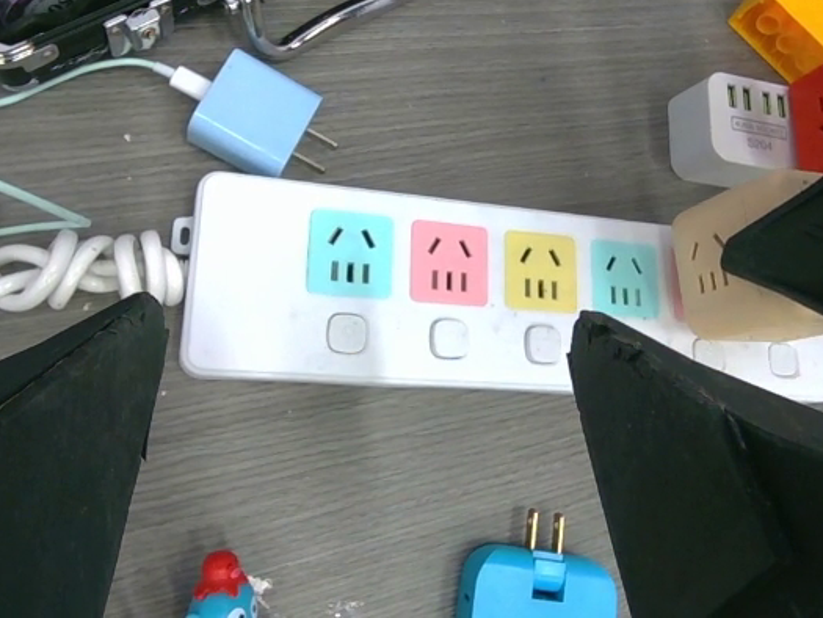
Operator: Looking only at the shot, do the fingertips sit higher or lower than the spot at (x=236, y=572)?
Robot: Higher
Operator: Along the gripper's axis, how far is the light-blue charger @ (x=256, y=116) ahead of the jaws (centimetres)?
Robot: About 13.5 centimetres
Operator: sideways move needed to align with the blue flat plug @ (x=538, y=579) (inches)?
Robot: Right 2.6 inches
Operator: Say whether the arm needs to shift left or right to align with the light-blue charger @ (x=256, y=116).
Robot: Left
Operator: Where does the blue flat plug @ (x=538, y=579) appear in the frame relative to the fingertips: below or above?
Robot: Below
